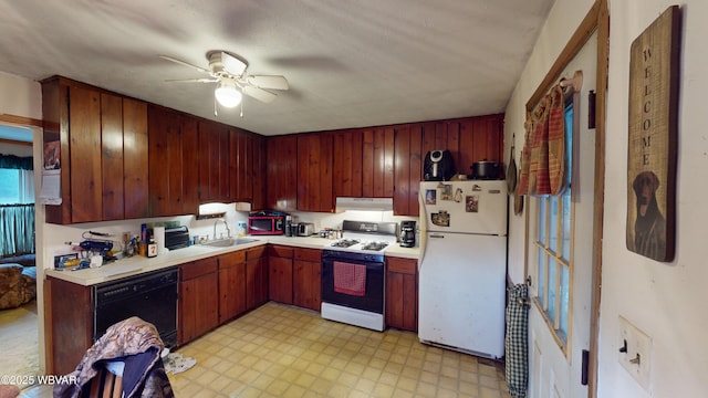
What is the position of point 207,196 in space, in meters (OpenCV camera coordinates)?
(-1.71, -0.03, 3.30)

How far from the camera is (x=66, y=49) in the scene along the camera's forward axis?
168 cm

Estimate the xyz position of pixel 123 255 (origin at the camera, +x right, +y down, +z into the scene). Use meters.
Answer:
(-2.20, 0.54, 2.70)

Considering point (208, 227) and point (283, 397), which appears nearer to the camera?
point (283, 397)

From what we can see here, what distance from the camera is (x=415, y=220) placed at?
3.46 metres

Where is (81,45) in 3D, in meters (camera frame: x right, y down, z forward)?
(-1.57, -0.88, 1.64)

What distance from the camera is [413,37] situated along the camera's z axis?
1.51 m

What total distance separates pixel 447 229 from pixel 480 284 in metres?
0.57

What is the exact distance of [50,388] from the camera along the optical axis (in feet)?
7.02

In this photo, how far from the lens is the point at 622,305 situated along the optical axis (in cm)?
71

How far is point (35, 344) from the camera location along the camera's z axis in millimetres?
2723

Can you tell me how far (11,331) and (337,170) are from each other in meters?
3.85

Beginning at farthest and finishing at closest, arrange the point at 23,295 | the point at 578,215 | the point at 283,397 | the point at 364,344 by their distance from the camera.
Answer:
the point at 23,295
the point at 364,344
the point at 283,397
the point at 578,215

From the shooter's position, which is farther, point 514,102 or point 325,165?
point 325,165

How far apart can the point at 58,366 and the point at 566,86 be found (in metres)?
3.78

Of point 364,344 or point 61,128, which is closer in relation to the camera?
point 61,128

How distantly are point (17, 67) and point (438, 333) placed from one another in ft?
12.8

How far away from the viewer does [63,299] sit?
2189 mm

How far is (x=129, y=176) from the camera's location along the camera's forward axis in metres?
2.56

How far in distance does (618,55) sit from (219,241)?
12.7ft

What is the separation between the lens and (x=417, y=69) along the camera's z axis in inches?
74.8

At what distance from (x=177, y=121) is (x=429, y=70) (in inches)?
101

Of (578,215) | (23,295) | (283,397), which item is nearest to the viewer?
(578,215)
